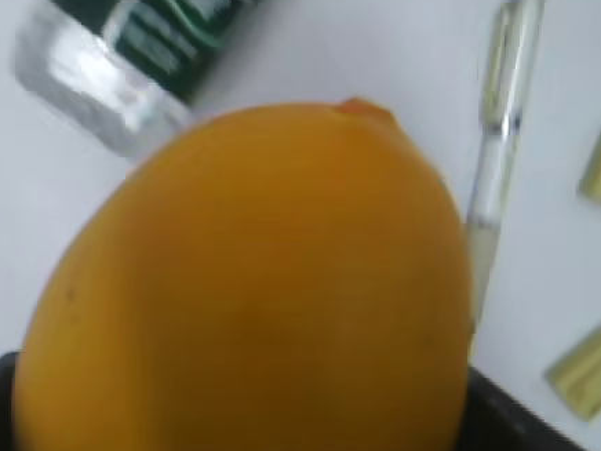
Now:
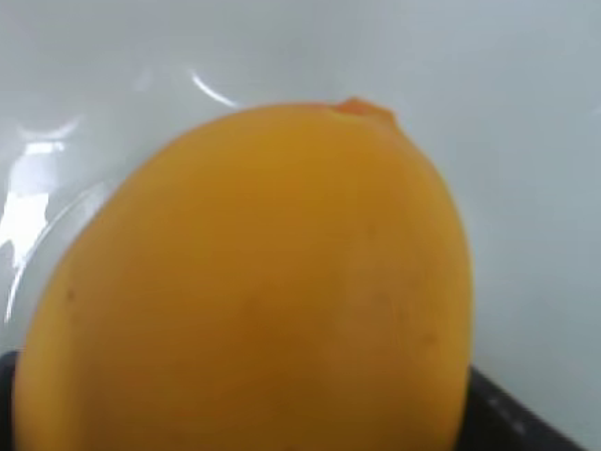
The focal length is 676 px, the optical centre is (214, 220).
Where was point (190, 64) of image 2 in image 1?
out of view
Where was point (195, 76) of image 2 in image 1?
out of view
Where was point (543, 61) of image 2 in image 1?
out of view
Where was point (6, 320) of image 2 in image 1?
out of view
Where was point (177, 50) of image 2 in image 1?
out of view
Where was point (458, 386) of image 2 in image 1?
on the gripper
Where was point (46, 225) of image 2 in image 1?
out of view
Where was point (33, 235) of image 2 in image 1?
out of view
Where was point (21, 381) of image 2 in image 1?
on the gripper
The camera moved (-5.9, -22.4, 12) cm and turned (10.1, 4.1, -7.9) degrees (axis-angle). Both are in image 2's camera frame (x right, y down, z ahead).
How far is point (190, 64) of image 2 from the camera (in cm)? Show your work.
Match in image 1: out of view, so can't triangulate
Depth by eye: about 15.7 cm
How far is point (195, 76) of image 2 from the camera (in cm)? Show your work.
Match in image 1: out of view, so can't triangulate
Depth by eye: about 16.0 cm
